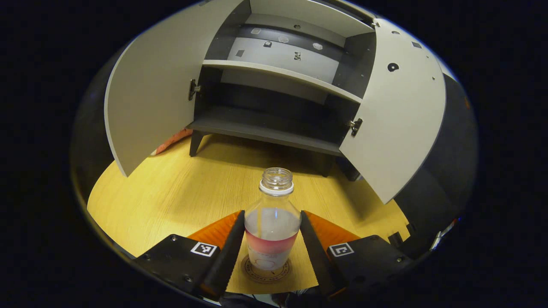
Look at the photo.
(1) Please identify which of pixel 206,240 and pixel 266,140 is nearest the camera. Reply in plain English.
Solution: The nearer one is pixel 206,240.
(2) Looking at this photo, what's the depth of pixel 330,165, in centimetres? No need to be exact. Reply in plain English.
Solution: It's 44 cm away.
(3) what depth is pixel 167,104 at
(Unit: centimetres) No need to be exact. Reply in plain English.
Solution: Maybe 19 cm.
(4) In this picture, how far from the camera is pixel 371,196, in centimetres? No need to be exact. Reply in plain English.
Solution: Estimated at 40 cm.
(5) In this picture, how far from the camera is pixel 254,208, in centimetres? No need to be exact. Reply in plain English.
Solution: Somewhere near 12 cm.
